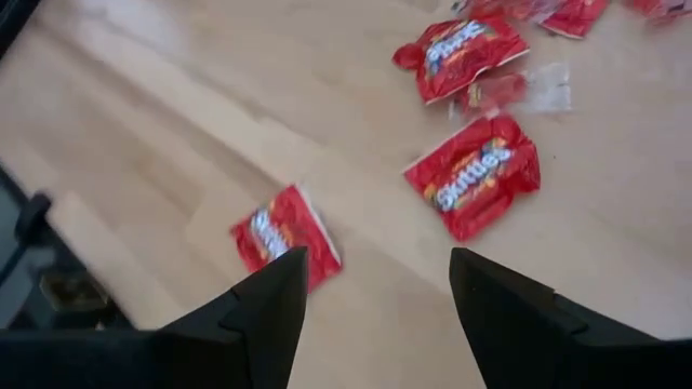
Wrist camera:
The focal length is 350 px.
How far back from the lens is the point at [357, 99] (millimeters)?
about 296 millimeters
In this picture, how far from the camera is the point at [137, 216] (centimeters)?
about 35.0 centimeters
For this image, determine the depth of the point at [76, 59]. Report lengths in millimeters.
about 447 millimeters
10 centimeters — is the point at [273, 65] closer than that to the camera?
nope
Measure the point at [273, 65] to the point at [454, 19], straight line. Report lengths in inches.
about 6.6 inches
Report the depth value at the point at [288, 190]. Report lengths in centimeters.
about 29.6 centimeters
